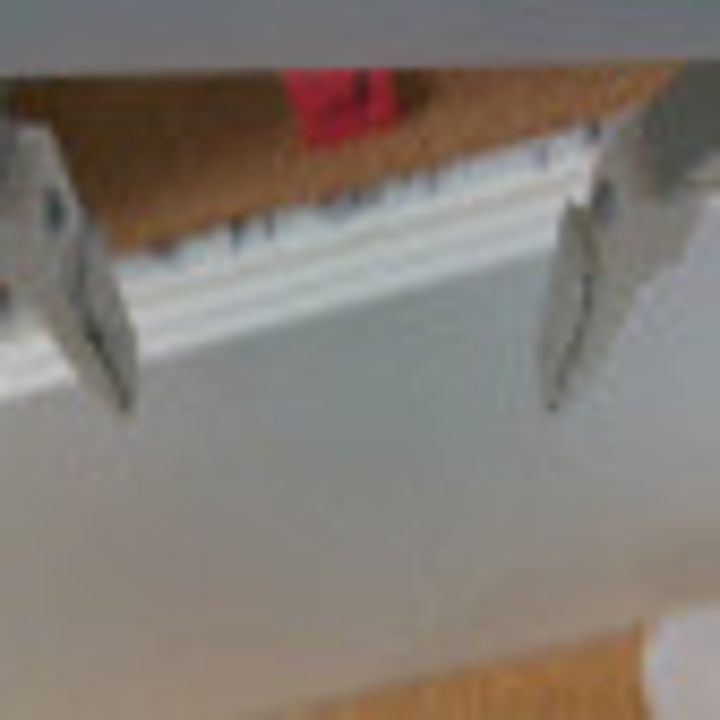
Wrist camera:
What's the distance from my viewpoint to the surface at (252, 192)? Roughly is fine. Reply in plain English.
Answer:
The camera sees the surface at (252, 192) at a depth of 32 centimeters.
the surface at (167, 570) further from lens than the surface at (544, 690)
Answer:
Nope.
How far off is the surface at (304, 184) from whoever took this picture? Roughly is fine. Reply in plain English.
Answer:
Looking through the camera, the surface at (304, 184) is about 31 centimeters away.
20 centimeters: is the surface at (270, 218) farther than that from the camera?
Answer:
Yep.
What is the depth value of the surface at (698, 398)? Roughly is fine. Reply in plain English.
Answer:
The range from the camera to the surface at (698, 398) is 33 centimeters.
From the surface at (304, 184), how far is the surface at (252, 192)? Roughly is fine. Reply in plain English.
Answer:
The surface at (252, 192) lies at a distance from the surface at (304, 184) of about 2 centimeters.
What is the distance between the camera and the surface at (647, 72)? Roughly is fine. Reply in plain English.
Answer:
From the lens, the surface at (647, 72) is about 31 centimeters away.
Find the real distance, not the image one, between the surface at (167, 570) and the surface at (647, 72). Roughly is fine. Reply in plain English.
Answer:
The surface at (647, 72) lies at a distance from the surface at (167, 570) of about 26 centimeters.
